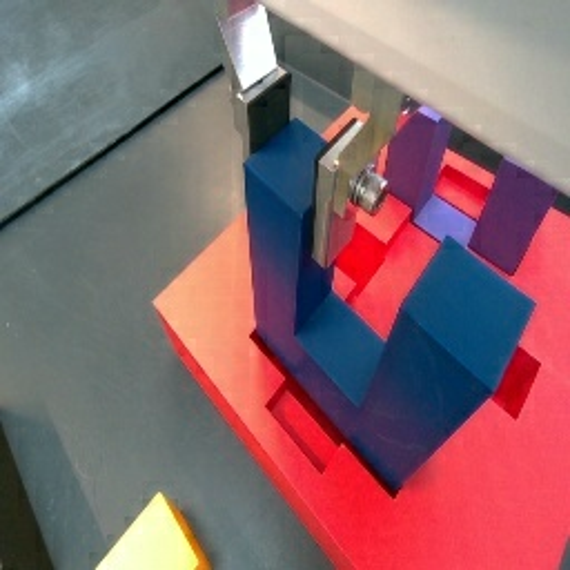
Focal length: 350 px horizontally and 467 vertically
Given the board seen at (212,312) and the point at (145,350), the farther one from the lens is the point at (145,350).
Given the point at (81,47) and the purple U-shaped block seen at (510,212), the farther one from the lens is the point at (81,47).
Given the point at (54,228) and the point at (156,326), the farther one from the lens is the point at (54,228).
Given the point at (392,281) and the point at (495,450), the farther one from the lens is the point at (392,281).
